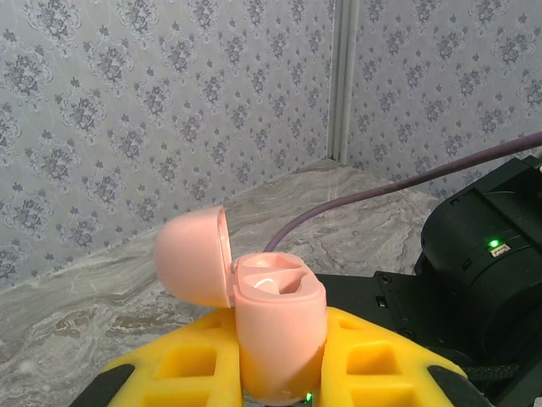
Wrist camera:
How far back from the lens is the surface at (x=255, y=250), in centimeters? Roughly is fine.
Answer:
58
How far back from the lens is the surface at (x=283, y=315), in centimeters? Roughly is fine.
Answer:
7
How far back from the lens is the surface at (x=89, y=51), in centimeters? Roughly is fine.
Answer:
49
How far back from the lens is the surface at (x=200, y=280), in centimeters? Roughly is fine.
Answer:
7
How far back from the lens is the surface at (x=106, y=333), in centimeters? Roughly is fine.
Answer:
44
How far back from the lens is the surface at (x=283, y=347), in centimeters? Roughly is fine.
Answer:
7
